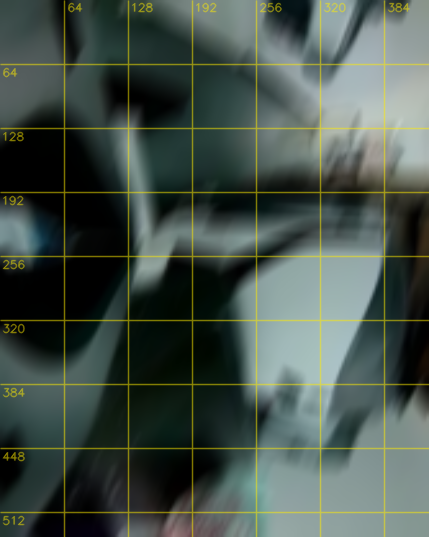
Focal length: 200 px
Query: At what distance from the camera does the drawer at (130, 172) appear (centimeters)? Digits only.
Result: 16.3
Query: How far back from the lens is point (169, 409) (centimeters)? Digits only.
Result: 17.1
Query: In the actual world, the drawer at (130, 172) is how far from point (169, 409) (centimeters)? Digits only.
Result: 21.6
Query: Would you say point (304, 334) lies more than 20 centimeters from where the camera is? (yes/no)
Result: yes
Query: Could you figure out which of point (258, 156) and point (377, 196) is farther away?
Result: point (258, 156)
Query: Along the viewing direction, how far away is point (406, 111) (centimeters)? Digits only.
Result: 190.9
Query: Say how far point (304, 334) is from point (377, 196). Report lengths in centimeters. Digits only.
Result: 118.7
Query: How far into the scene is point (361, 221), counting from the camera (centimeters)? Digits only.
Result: 43.9
